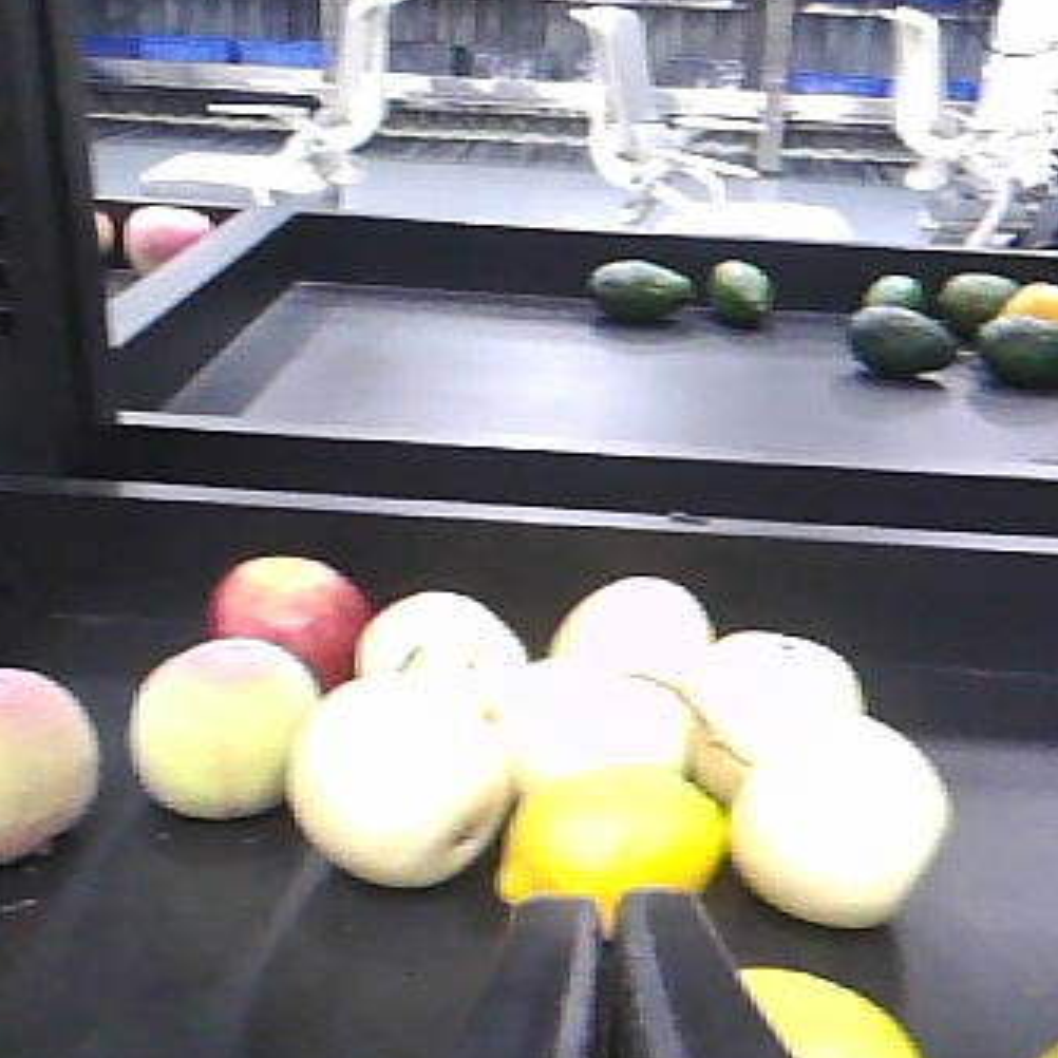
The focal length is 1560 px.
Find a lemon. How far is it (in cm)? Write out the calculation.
Location: (616, 828)
Edges: (515, 815), (716, 870)
Apparent size = sqrt((716 - 515)**2 + (870 - 815)**2) = 208 px
True size ~ 7.9 cm
Depth = focal length * true size / apparent size = 1560 * 7.9 / 208 = 59.2 cm
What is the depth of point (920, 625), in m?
0.826
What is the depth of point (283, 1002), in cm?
55.5
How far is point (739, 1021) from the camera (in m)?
0.096
